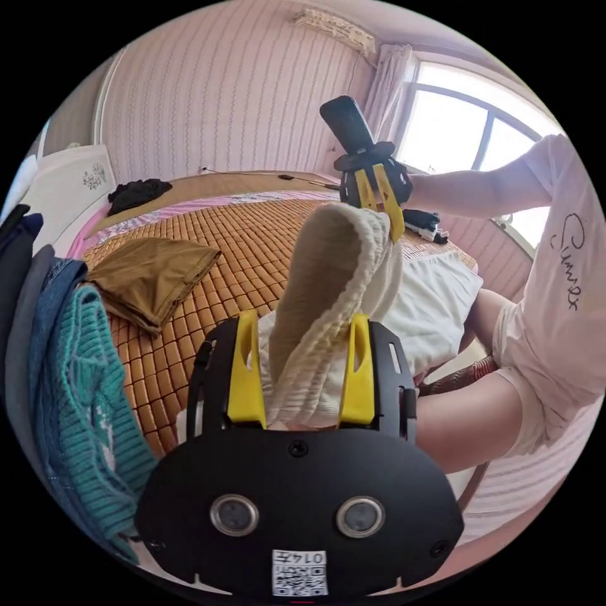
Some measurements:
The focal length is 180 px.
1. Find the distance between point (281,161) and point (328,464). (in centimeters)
roughly 227.8 cm
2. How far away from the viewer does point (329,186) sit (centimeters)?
roughly 124.9 cm
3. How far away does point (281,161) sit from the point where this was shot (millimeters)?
roughly 1555 mm
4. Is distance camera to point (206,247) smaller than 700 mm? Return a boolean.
true
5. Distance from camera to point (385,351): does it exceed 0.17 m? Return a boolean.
false
